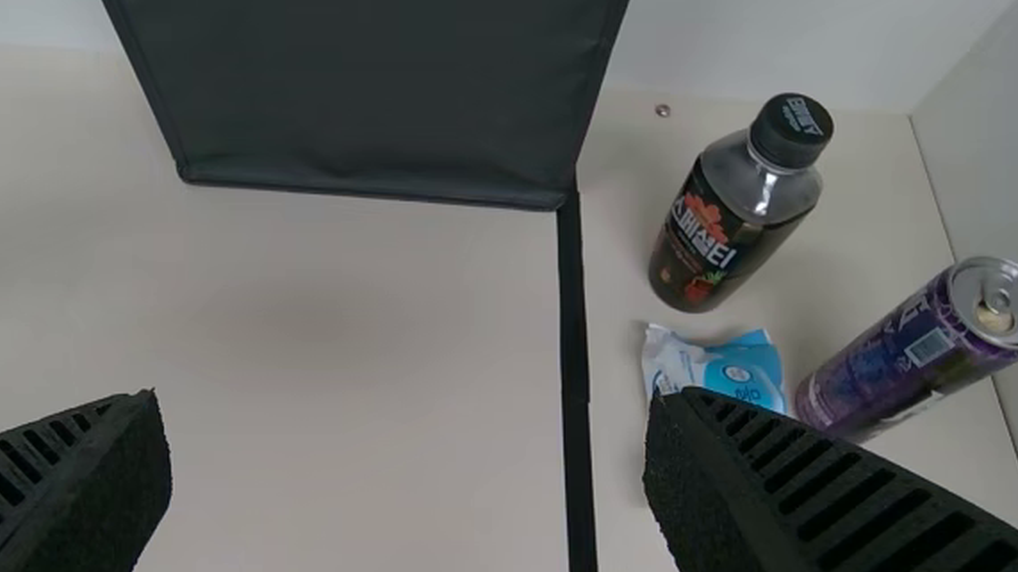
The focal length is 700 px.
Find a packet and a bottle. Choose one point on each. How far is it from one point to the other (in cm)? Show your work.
Packet: pixel (715, 367), depth: about 43.0 cm
Bottle: pixel (724, 225), depth: about 41.9 cm
Difference in the image plane: about 8.6 cm
Depth difference = 43.0 - 41.9 = 1.1 cm
Distance = sqrt(difference in the image plane^2 + depth difference^2) = sqrt(8.6^2 + 1.1^2) = 8.7 cm
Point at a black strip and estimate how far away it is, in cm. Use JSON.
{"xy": [580, 474], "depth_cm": 45.1}
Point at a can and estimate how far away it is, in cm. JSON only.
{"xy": [911, 357], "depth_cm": 38.1}
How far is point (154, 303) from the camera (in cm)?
47.6
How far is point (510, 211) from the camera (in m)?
0.533
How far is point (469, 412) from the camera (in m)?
0.462
